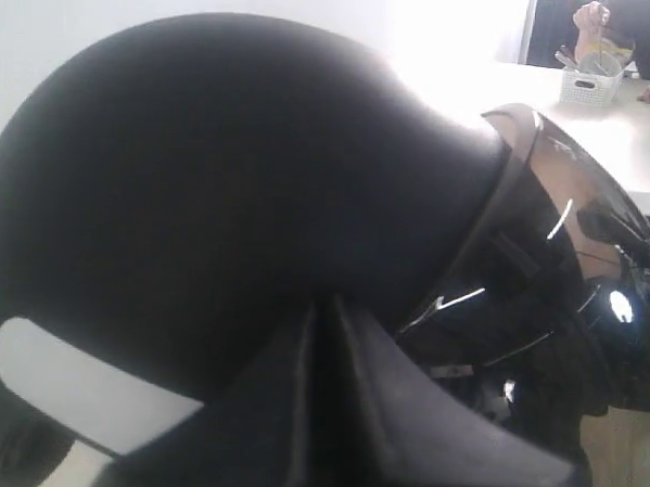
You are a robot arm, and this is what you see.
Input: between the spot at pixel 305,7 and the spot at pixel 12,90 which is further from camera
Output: spot at pixel 305,7
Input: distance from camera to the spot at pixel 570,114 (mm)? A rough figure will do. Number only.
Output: 1301
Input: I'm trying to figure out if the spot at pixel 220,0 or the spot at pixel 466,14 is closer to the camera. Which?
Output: spot at pixel 220,0
